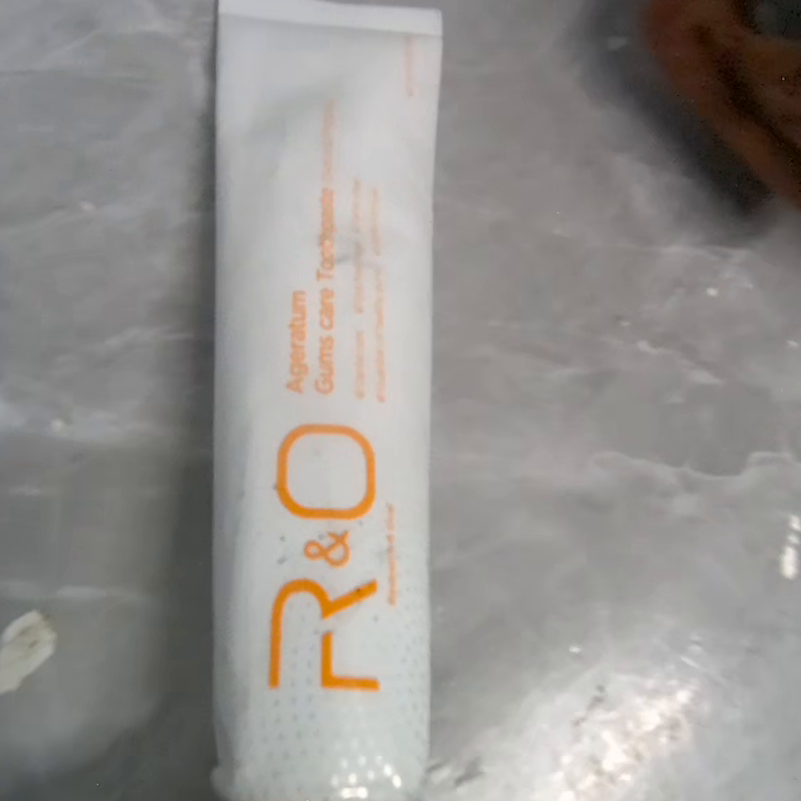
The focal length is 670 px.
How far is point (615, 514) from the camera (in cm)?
13.2
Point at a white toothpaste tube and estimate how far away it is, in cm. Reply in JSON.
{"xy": [324, 103], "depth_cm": 12.8}
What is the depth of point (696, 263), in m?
0.148
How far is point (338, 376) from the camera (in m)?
0.109
